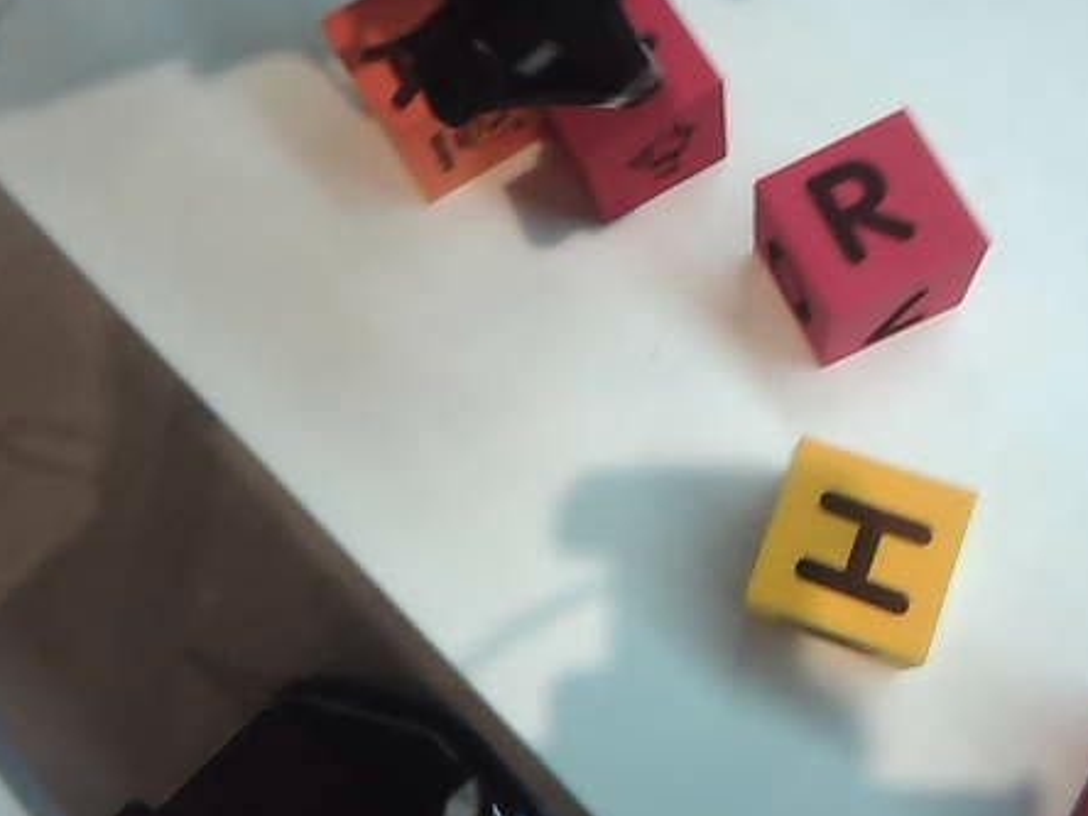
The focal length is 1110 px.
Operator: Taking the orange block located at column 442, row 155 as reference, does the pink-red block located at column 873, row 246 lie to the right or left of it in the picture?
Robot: right
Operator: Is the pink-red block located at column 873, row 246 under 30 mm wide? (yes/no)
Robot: no
